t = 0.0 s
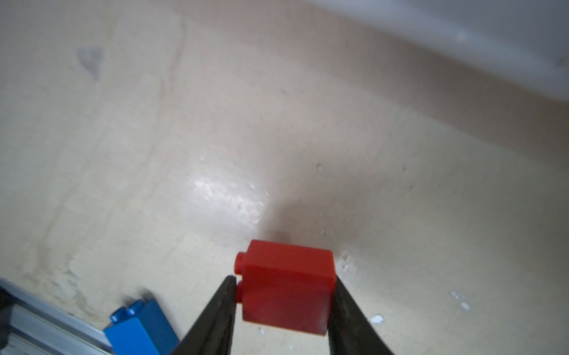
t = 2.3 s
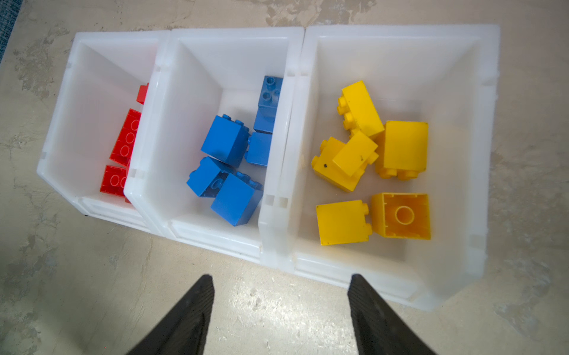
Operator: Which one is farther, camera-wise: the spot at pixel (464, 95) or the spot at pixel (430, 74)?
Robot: the spot at pixel (430, 74)
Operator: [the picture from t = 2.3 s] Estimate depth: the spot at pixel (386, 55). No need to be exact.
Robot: 0.15 metres
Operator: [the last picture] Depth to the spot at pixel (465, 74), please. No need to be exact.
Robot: 0.13 metres
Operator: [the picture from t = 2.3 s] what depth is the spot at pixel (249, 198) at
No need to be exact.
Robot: 0.19 metres
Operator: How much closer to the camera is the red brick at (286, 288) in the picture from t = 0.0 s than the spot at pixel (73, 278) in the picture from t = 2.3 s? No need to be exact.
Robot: 0.18 metres
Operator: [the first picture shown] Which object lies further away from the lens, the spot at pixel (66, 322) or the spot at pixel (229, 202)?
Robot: the spot at pixel (66, 322)
